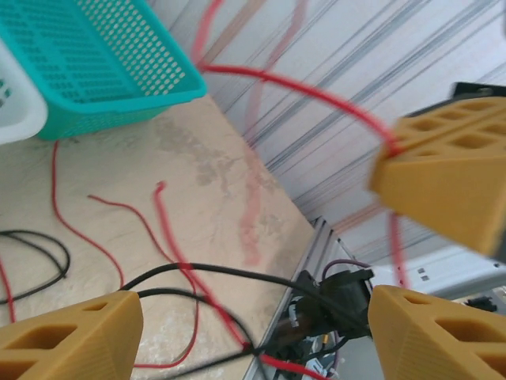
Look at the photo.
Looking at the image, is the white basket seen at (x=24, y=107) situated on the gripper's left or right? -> left
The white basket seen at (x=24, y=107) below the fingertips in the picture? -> No.
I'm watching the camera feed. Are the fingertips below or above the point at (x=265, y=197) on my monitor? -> In the photo, the fingertips are below the point at (x=265, y=197).
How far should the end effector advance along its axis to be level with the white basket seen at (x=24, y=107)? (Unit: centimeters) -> About 19.6 cm, forward only.
